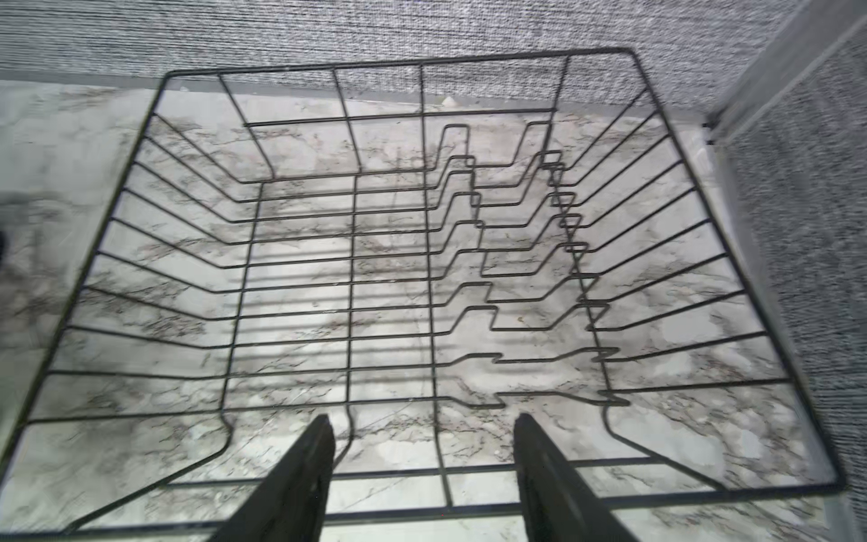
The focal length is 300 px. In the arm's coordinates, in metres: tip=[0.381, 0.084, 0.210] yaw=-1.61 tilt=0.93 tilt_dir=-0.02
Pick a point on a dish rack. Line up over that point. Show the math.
Dish rack: pixel (417, 256)
Where the gripper would land: (422, 426)
Gap right in the picture: about -0.004 m
Gap up in the picture: about 0.156 m
Picture right, in the arm's axes = (cos(yaw), sin(yaw)) = (cos(-1.61), sin(-1.61)) = (-0.039, -0.999)
Picture up, in the arm's axes = (-sin(yaw), cos(yaw)) = (0.999, -0.039)
Move = gap right * picture right + gap up * picture up = -0.004 * (-0.039, -0.999) + 0.156 * (0.999, -0.039) = (0.156, -0.002) m
Goal = tip + move = (0.381, 0.084) + (0.156, -0.002) = (0.537, 0.082) m
Distance to move = sqrt(0.156^2 + (-0.002)^2) = 0.156 m
Lined up to begin with (within 0.02 m)? 0.156 >= 0.02, so no
